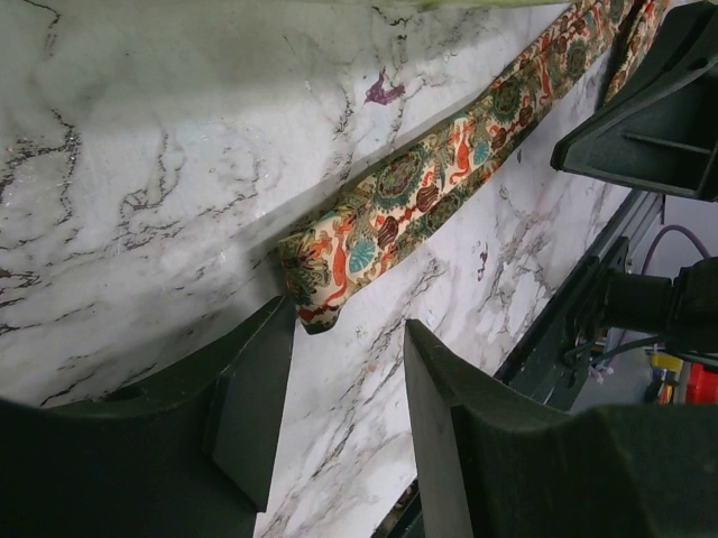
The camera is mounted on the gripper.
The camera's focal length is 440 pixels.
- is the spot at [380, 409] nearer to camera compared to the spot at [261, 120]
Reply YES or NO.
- NO
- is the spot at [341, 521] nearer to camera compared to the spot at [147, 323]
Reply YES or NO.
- NO
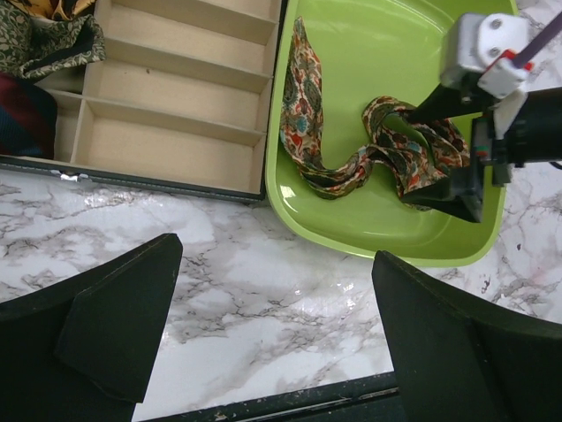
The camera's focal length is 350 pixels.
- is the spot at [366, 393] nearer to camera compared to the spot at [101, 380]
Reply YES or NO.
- NO
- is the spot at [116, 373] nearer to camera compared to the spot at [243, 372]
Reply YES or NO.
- YES
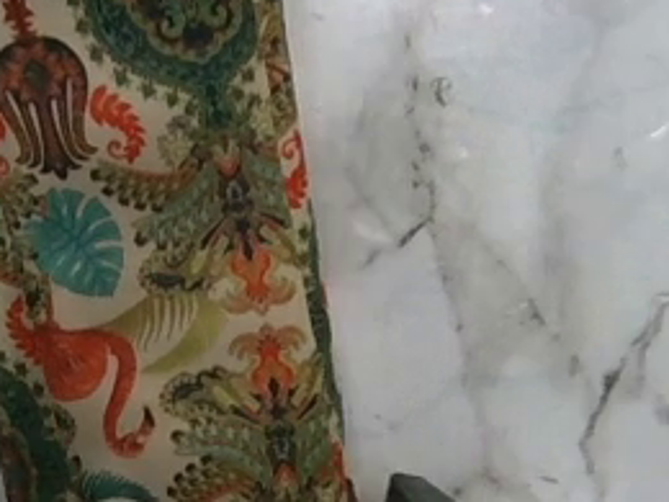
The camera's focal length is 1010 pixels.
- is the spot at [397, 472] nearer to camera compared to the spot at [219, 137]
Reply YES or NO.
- NO
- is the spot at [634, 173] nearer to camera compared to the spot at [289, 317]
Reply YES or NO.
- NO
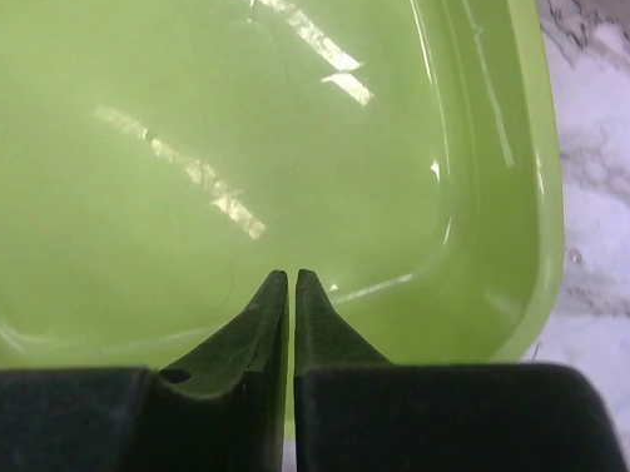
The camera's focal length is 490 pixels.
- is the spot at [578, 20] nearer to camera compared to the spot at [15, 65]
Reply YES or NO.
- YES
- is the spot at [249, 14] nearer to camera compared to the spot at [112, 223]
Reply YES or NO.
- YES
